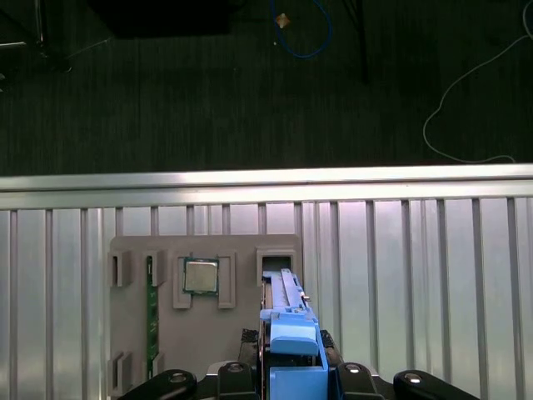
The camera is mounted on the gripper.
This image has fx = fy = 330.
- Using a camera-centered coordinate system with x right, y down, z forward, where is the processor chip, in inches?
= (-2.7, 3.1, 13.4)
